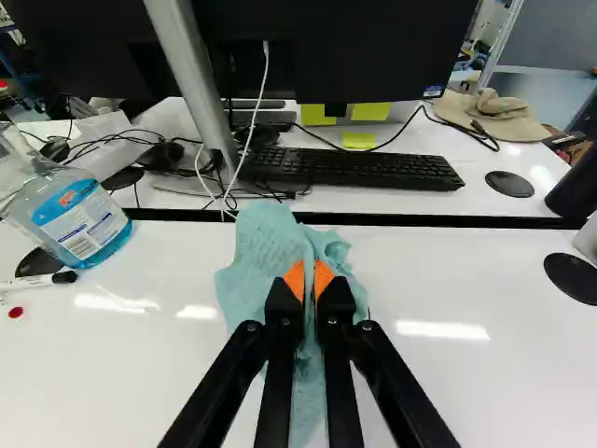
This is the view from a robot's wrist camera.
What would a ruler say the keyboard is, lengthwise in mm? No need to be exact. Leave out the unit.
427
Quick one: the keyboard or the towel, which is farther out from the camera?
keyboard
